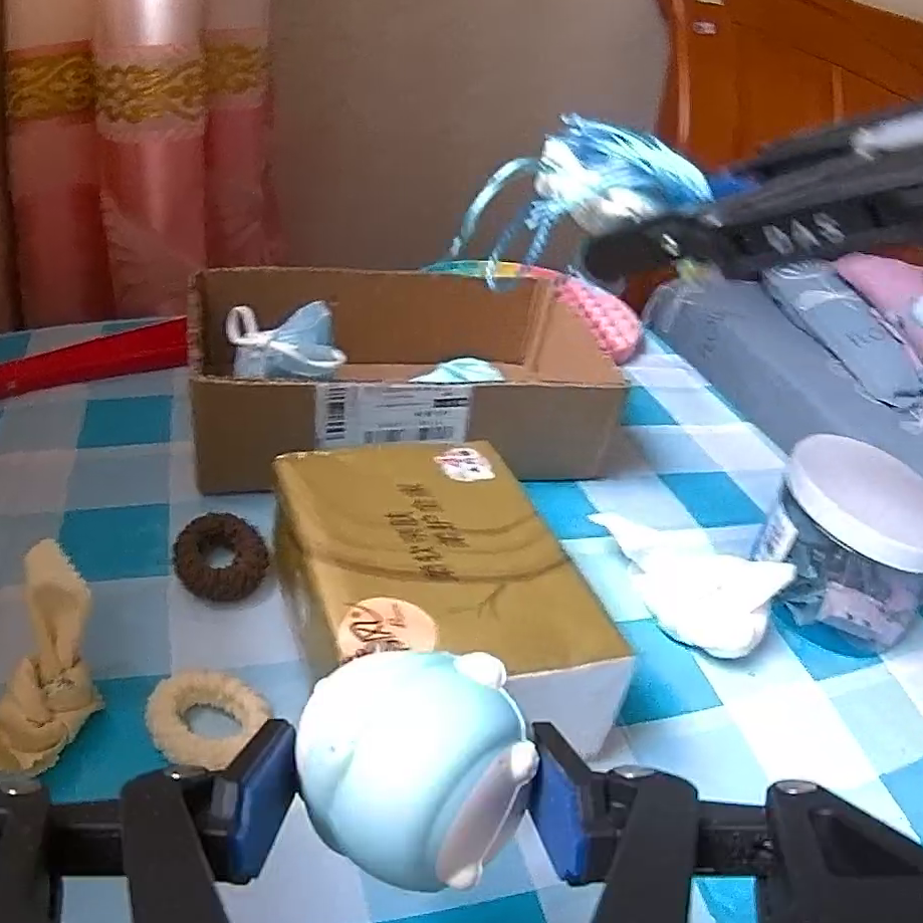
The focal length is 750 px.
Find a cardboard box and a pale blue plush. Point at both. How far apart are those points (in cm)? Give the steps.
Cardboard box: pixel (409, 409), depth ≈ 35.5 cm
Pale blue plush: pixel (409, 778), depth ≈ 12.3 cm
Gap across the image ≈ 11.0 cm
Depth gap = 35.5 − 12.3 = 23.2 cm
Straight-line distance = √(gap across the image² + depth gap²) = √(11.0² + 23.2²) = 25.7 cm
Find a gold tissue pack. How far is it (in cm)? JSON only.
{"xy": [441, 569], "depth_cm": 25.0}
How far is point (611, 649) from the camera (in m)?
0.232
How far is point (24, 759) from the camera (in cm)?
22.7
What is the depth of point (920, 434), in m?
0.806
